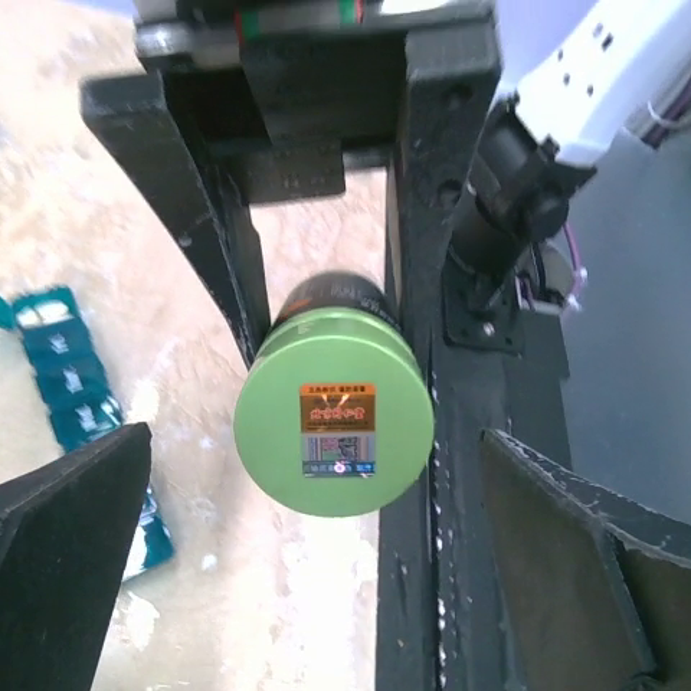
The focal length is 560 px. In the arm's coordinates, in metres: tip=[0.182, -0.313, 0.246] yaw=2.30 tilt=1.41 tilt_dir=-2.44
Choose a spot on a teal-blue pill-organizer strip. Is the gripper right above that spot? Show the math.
Teal-blue pill-organizer strip: pixel (77, 389)
Going straight down, the gripper lands at: (312, 442)
Error right in the image ≈ -0.120 m
Error up in the image ≈ 0.109 m
Image right, in the arm's axes = (cos(yaw), sin(yaw)) = (cos(2.30), sin(2.30)) = (-0.666, 0.746)
Image up, in the arm's axes = (-sin(yaw), cos(yaw)) = (-0.746, -0.666)
Move = error right × image right + error up × image up = -0.120 × (-0.666, 0.746) + 0.109 × (-0.746, -0.666) = (-0.001, -0.162) m
New position = tip + move = (0.182, -0.313) + (-0.001, -0.162) = (0.181, -0.475) m
Distance to move = √((-0.001)² + (-0.162)²) = 0.162 m
Lined up (within 0.02 m)? 0.162 ≥ 0.02, so no
